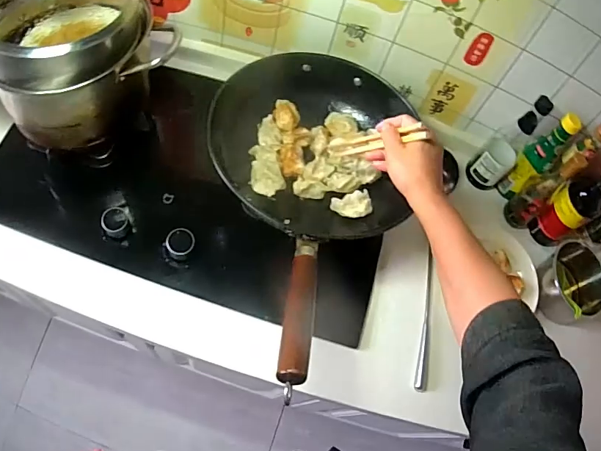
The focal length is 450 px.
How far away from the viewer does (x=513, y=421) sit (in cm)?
29.3

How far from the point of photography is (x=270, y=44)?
78.6cm

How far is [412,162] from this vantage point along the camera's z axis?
46.1 cm

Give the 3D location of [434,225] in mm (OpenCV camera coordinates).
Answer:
(137, -1, 446)

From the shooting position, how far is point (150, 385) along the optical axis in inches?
45.89

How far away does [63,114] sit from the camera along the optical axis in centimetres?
51.3

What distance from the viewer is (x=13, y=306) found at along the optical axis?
1.132m

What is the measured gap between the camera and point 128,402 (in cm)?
115.0

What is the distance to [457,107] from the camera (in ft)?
2.582

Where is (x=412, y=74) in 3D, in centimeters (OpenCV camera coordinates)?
(20.5, -26.9, 76.4)

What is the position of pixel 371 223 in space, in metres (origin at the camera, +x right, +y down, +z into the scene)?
(0.105, -0.003, 0.659)

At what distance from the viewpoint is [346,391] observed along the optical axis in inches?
24.52
